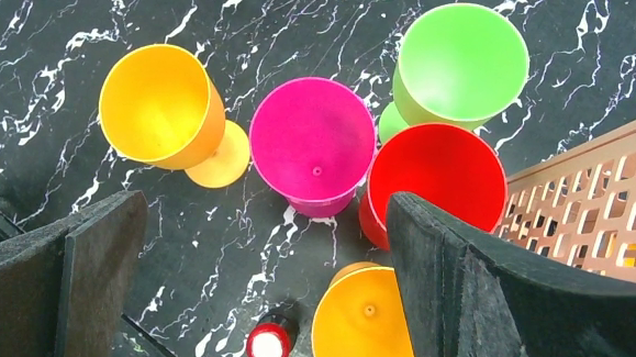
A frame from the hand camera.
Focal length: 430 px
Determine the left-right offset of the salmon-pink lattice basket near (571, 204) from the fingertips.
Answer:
179 mm to the right
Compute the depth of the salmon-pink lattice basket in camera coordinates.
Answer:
roughly 253 mm
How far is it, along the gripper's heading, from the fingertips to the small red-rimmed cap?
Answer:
roughly 23 mm
